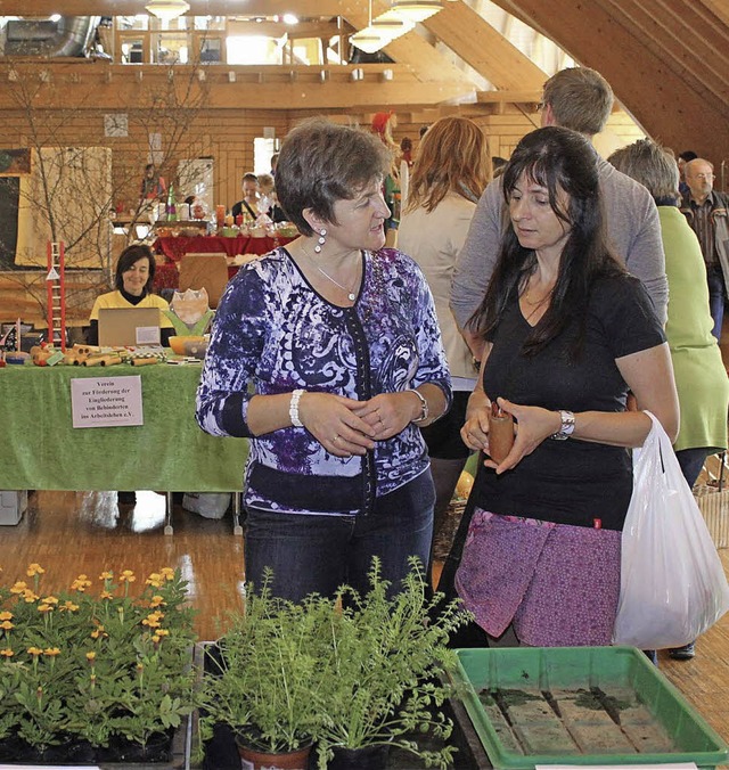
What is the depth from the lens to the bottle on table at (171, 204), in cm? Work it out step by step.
Edges: (172, 181), (172, 221)
Actual size across the line of sight ≈ 35.3 cm
Apparent size = 221 − 181 = 40 px
Focal length ≈ 1240 px
Distance from the camera = focal length × actual size / apparent size = 1240 × 35.3 / 40 = 1094.3 cm
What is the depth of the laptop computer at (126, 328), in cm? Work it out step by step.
Edges: (98, 328), (160, 326)
Actual size across the line of sight ≈ 29.3 cm
Apparent size = √((160 − 98)² + (328 − 326)²) = 62 px
Distance from the camera = focal length × actual size / apparent size = 1240 × 29.3 / 62 = 586.0 cm
